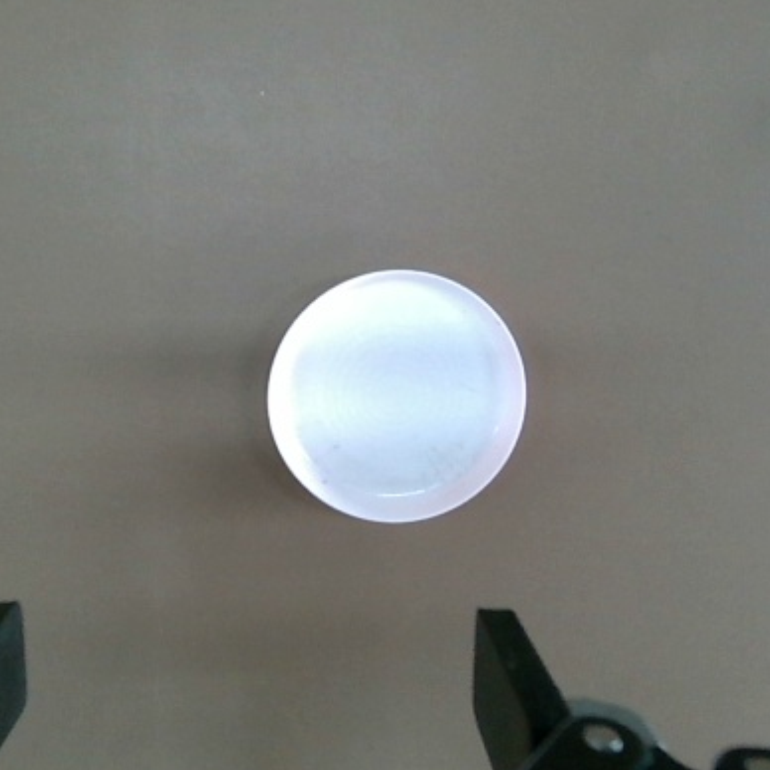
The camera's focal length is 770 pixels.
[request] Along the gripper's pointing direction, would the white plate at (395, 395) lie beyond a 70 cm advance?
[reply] nope
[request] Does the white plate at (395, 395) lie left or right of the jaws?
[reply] right
